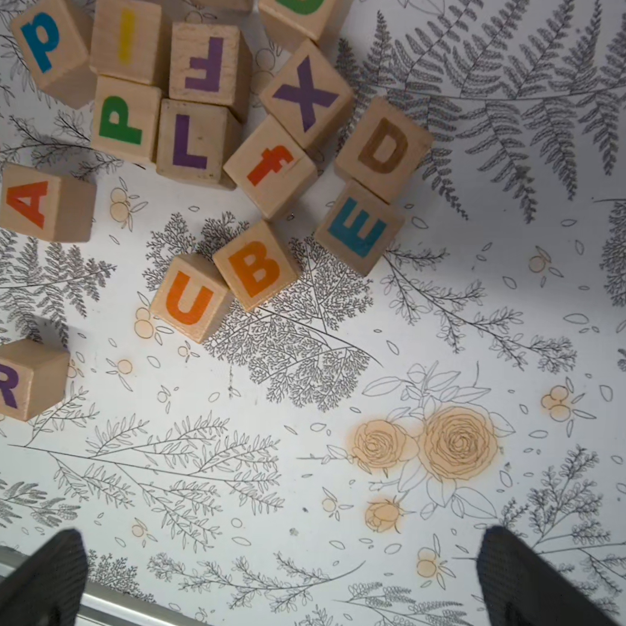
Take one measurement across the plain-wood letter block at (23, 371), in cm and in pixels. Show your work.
Real size ≈ 4.2 cm
Opposite edges: (18, 419), (28, 338)
Apparent size = √((28 − 18)² + (419 − 338)²) = 82 px
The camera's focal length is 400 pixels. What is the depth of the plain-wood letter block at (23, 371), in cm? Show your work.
Depth = focal length × real size / apparent size = 400 × 4.2 / 82 = 20.5 cm
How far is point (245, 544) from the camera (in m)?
0.24
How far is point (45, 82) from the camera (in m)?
0.18
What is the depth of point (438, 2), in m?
0.18
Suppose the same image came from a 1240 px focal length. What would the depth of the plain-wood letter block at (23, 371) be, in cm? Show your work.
Depth = focal length × real size / apparent size = 1240 × 4.2 / 82 = 63.5 cm
